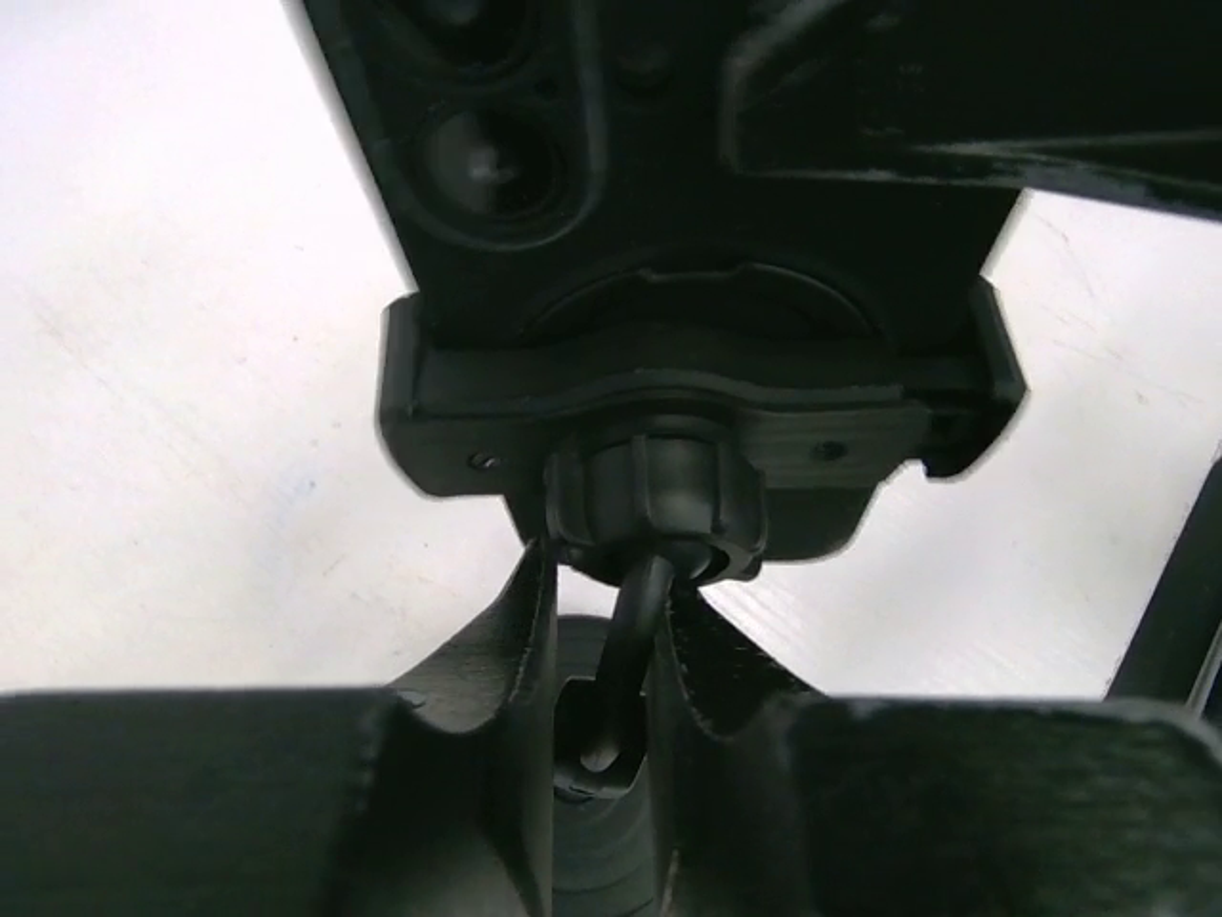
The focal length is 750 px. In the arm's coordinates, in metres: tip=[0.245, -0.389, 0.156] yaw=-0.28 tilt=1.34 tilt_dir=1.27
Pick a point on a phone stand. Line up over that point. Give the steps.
Phone stand: pixel (659, 488)
Spot straight below the gripper: (606, 556)
Gap right in the image ≈ 0.004 m
Gap up in the image ≈ -0.007 m, after correcting for the viewing angle (in raw pixels, the point is above the landing spot)
Image right, in the arm's axes = (cos(yaw), sin(yaw)) = (cos(-0.28), sin(-0.28)) = (0.961, -0.276)
Image up, in the arm's axes = (-sin(yaw), cos(yaw)) = (0.276, 0.961)
Move = gap right × image right + gap up × image up = 0.004 × (0.961, -0.276) + (-0.007) × (0.276, 0.961) = (0.002, -0.008) m
Target = tip + move = (0.245, -0.389) + (0.002, -0.008) = (0.247, -0.397) m
Length of the move = √(0.002² + (-0.008)²) = 0.008 m
Lined up before the move (within 0.02 m)? 0.008 < 0.02, so yes
